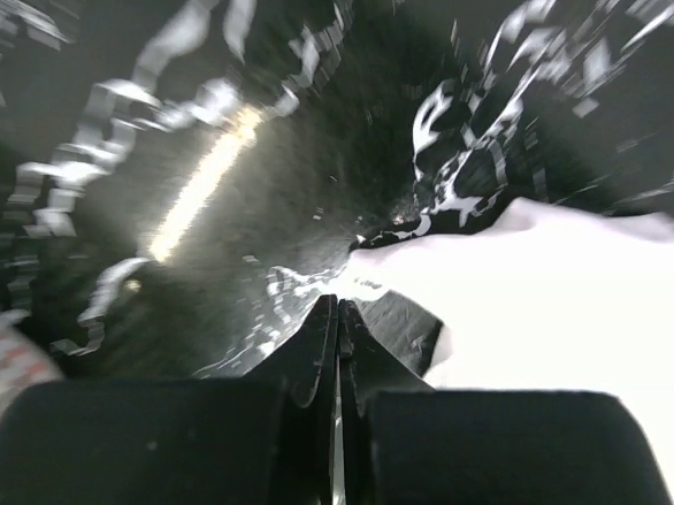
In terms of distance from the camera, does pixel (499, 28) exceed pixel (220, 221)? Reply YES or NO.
NO

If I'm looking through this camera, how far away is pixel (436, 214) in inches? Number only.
8.0

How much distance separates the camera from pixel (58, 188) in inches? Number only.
8.0

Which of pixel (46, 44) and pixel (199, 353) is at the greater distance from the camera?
pixel (199, 353)

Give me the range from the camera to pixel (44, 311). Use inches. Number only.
8.9

